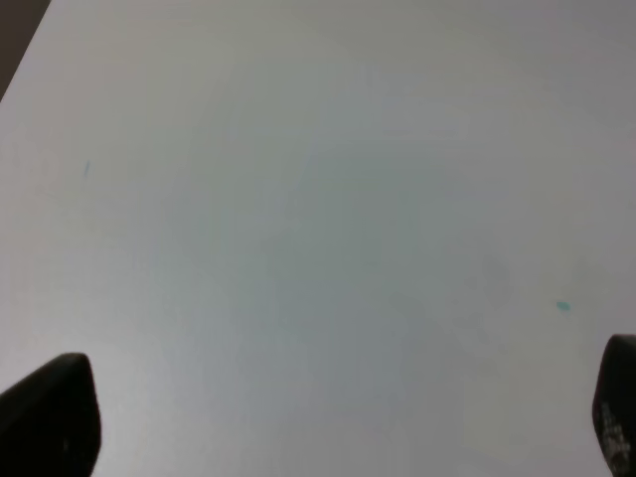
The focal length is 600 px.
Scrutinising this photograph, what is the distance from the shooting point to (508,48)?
53.2 centimetres

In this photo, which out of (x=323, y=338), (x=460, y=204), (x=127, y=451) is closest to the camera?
(x=127, y=451)

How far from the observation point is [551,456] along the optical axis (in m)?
0.35

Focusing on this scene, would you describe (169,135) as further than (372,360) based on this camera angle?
Yes

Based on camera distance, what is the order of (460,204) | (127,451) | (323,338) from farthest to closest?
(460,204)
(323,338)
(127,451)

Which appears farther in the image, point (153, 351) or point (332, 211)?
point (332, 211)

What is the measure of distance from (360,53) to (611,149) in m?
0.21

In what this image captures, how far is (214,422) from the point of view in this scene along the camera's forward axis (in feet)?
1.12

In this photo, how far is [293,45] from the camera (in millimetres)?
507

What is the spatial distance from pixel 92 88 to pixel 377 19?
24.7 cm

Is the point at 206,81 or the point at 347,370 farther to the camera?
the point at 206,81

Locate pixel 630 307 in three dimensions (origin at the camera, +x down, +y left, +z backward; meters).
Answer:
(0.048, -0.209, -0.407)

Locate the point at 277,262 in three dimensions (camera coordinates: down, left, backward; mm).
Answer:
(18, 26, -397)

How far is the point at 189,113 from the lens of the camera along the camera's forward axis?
0.46m

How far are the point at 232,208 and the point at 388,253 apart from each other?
0.11 m

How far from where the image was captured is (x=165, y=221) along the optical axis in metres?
0.41

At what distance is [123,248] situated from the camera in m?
0.39

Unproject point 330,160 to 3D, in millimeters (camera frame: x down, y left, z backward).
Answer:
(-55, -10, -447)

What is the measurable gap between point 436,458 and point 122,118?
0.32 meters

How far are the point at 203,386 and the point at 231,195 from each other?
136 millimetres

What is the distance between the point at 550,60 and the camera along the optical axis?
0.53 m

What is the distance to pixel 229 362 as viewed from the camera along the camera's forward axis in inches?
14.14

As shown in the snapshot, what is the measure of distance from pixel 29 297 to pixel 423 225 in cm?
25.9
